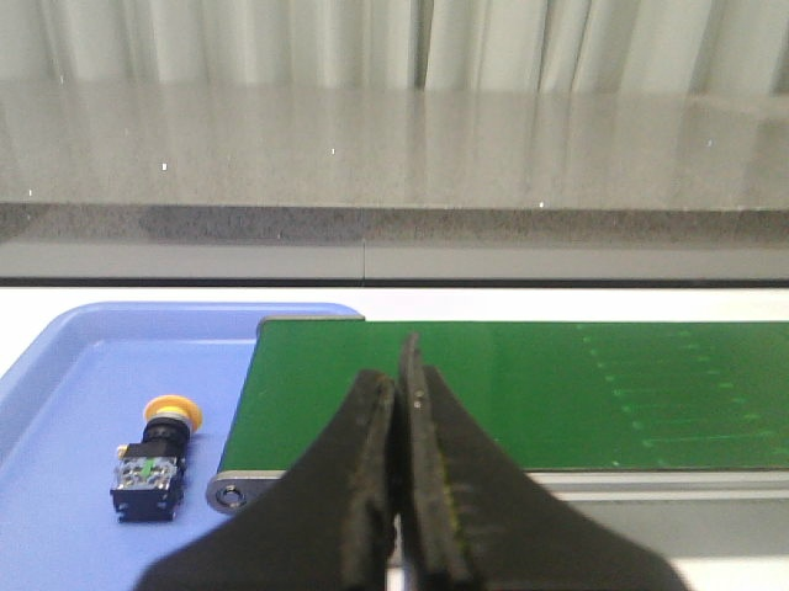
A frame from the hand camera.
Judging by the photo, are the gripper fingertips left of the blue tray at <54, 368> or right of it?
right

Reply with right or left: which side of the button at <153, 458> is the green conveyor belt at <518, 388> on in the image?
right

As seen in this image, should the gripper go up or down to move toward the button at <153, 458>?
down

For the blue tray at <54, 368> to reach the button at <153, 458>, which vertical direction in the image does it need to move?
down

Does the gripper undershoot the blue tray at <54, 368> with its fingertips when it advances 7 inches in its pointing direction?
yes

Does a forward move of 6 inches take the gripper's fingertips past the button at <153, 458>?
no

